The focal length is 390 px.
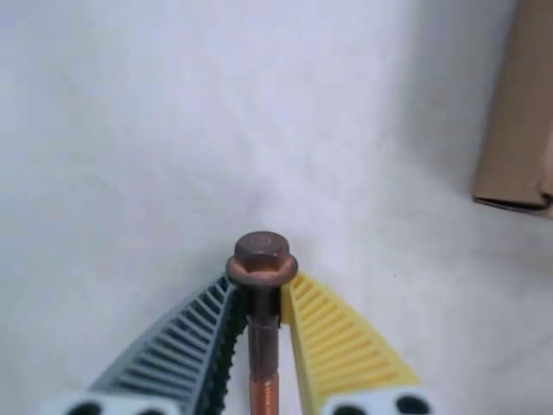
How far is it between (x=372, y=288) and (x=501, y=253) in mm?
47

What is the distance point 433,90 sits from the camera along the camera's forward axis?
0.461 feet

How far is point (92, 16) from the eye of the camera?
0.14 metres

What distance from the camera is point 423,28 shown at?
14.1 centimetres

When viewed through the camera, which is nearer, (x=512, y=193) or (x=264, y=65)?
(x=512, y=193)

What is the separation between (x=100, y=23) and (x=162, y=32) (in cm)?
2.3

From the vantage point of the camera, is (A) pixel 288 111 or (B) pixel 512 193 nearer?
(B) pixel 512 193

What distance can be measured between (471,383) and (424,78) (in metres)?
0.11

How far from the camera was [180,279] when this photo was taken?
143 millimetres

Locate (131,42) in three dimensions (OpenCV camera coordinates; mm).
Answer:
(-53, -61, 144)

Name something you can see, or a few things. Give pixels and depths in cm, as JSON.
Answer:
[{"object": "copper-coloured bolt", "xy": [261, 258], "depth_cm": 10.9}]

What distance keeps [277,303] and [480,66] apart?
0.362 feet

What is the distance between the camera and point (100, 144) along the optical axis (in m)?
0.14

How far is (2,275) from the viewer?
0.14m

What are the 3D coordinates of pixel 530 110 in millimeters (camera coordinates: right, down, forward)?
(71, -28, 110)

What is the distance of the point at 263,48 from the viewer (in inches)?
5.61

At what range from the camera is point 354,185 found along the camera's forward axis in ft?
0.46
